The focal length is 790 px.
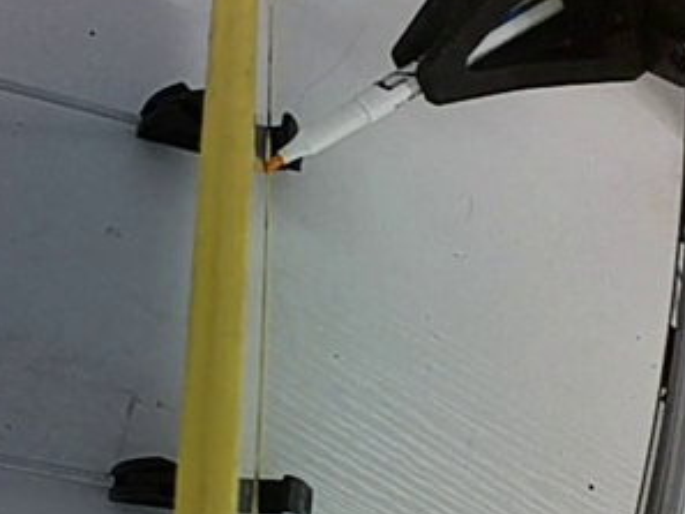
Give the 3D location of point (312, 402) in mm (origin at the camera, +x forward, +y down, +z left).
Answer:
(316, 59, 12)

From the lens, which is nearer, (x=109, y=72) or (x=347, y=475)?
(x=347, y=475)

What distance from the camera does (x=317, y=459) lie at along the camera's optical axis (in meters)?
0.306

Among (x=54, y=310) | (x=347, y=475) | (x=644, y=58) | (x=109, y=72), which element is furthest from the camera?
(x=109, y=72)

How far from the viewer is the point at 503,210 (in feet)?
1.362

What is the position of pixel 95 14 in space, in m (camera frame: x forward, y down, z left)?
(0.351, -0.118, 0.114)

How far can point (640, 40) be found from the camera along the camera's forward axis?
245 millimetres

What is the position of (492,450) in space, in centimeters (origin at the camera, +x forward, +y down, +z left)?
(34.7, 8.6, -7.0)

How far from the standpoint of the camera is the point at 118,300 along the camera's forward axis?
0.295m

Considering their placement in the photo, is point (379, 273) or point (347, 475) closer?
point (347, 475)

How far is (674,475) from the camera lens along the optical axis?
0.390 metres

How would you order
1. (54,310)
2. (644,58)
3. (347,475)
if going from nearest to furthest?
(644,58) → (54,310) → (347,475)

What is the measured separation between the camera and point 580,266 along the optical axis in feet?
1.399

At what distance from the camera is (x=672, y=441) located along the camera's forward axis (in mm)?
403

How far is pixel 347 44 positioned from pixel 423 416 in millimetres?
202

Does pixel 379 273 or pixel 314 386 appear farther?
pixel 379 273

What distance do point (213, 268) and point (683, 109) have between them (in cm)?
57.5

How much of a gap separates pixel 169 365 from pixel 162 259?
4.5 centimetres

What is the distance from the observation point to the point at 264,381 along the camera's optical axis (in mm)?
308

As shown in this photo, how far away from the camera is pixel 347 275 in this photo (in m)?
0.350

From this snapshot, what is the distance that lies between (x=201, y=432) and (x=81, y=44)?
313 mm

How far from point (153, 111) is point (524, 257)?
0.204 metres

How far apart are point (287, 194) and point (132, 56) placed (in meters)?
0.097
